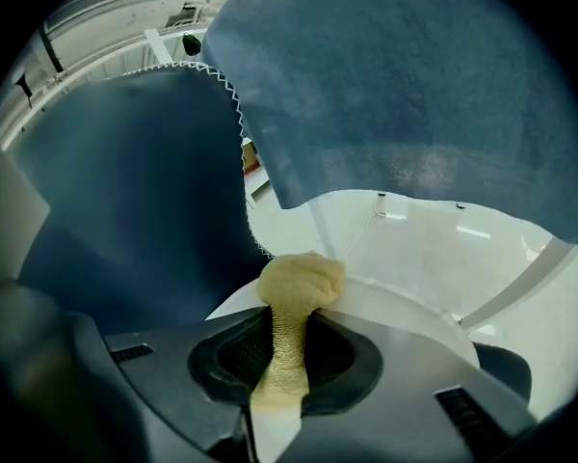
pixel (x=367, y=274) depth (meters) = 0.562
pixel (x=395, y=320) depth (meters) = 0.092
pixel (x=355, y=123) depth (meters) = 0.131
